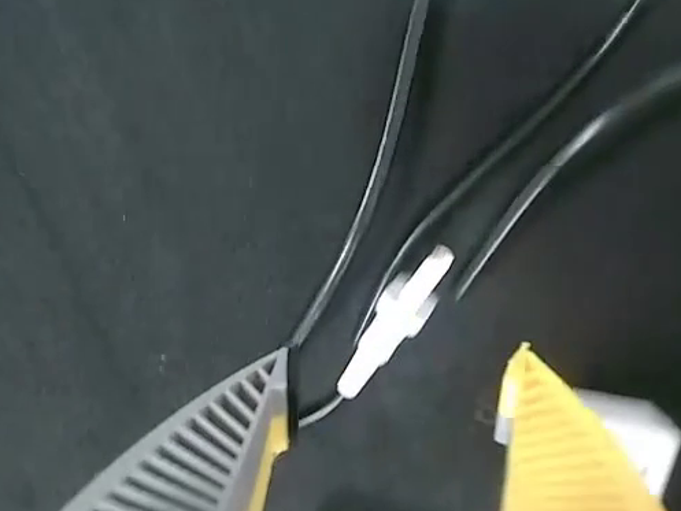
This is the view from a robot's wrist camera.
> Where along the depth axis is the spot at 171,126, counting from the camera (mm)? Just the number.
176
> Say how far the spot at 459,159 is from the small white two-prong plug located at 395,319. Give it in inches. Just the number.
1.9
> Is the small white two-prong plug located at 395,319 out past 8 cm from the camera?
Yes.
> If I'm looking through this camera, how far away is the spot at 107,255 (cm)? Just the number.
18.5
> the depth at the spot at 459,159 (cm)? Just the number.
17.4
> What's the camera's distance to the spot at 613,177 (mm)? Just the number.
173
